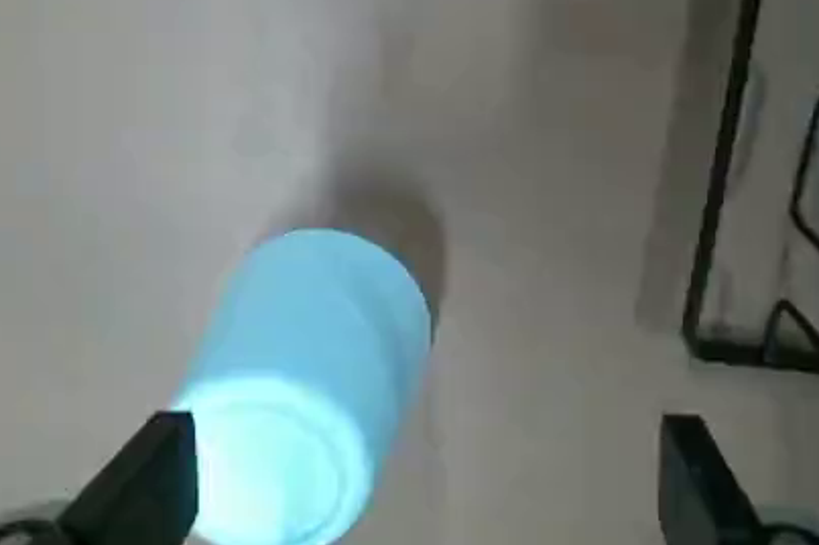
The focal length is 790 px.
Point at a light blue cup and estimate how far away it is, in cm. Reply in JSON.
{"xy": [301, 385], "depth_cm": 18.7}
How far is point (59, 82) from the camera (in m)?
0.260
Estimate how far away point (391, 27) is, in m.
0.254
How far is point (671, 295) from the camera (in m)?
0.277
